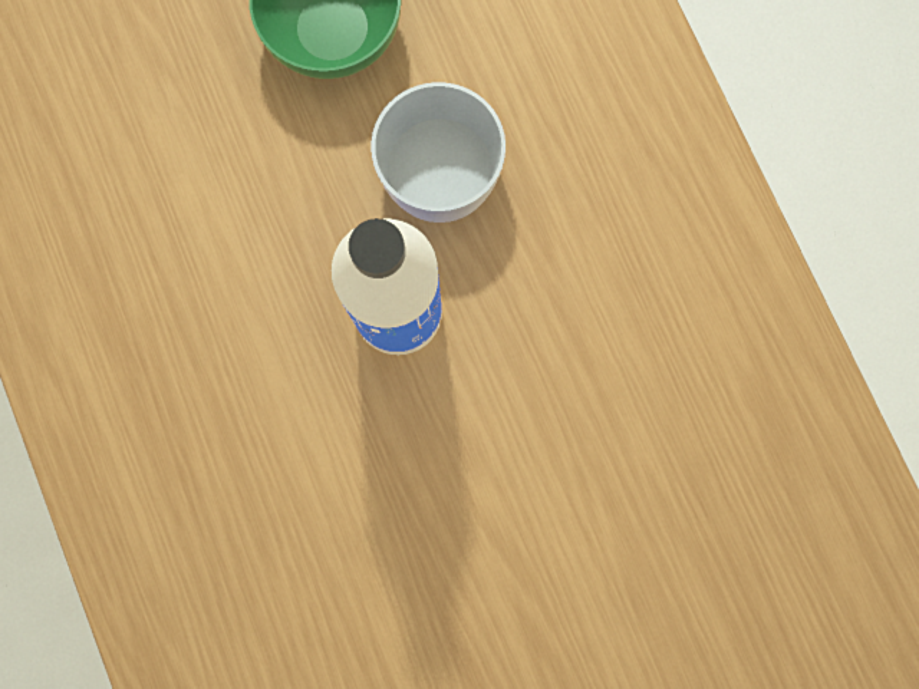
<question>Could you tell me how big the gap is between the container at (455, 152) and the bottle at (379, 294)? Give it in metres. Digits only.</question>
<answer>0.03</answer>
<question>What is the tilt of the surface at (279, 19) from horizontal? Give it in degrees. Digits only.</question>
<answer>42</answer>
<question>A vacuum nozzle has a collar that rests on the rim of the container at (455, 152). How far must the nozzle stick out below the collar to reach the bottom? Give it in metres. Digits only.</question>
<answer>0.05</answer>
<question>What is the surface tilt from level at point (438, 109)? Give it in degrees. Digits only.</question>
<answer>81</answer>
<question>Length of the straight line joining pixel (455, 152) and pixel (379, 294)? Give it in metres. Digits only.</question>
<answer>0.21</answer>
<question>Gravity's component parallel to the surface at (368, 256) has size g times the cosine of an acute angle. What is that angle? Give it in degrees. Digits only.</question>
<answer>90</answer>
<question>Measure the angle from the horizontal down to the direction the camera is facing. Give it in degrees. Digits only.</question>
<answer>81</answer>
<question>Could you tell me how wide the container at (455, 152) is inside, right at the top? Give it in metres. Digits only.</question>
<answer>0.09</answer>
